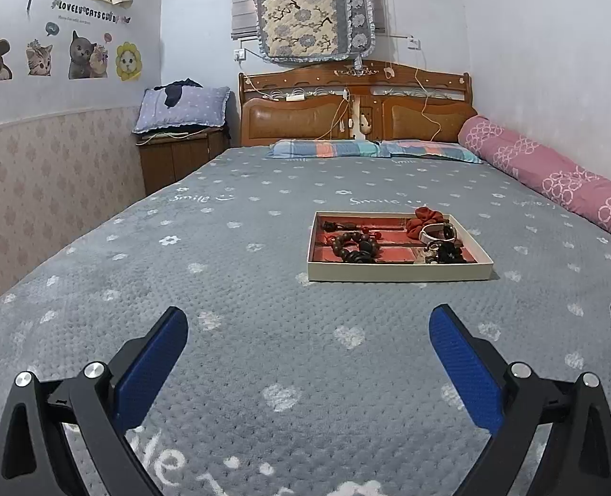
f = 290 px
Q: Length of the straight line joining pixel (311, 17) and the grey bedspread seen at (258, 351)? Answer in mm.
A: 2161 mm
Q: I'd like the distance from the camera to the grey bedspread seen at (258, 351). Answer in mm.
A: 332 mm
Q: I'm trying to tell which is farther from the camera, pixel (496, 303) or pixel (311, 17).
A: pixel (311, 17)
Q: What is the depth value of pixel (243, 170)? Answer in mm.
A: 1268 mm
